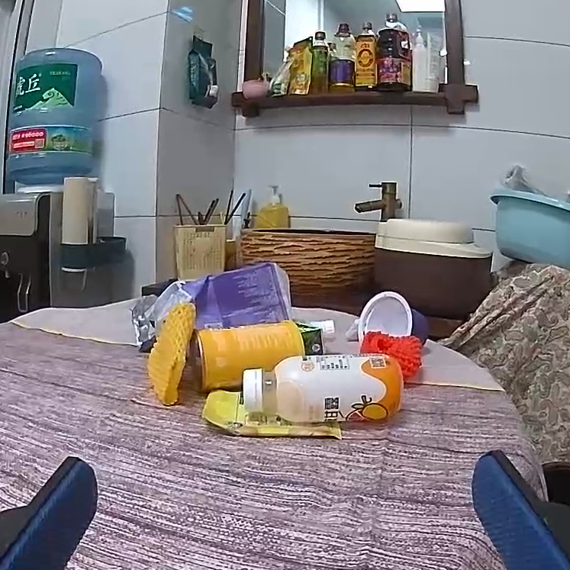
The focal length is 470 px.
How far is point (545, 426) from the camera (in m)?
0.812
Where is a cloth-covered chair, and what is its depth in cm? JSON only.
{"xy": [566, 361], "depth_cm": 78.7}
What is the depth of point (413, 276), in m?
0.879
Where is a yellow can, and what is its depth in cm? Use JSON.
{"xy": [246, 353], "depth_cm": 47.1}
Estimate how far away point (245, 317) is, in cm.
54.7
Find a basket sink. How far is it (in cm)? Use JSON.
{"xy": [310, 258], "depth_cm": 102.0}
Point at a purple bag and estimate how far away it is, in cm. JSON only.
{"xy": [242, 292], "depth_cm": 55.1}
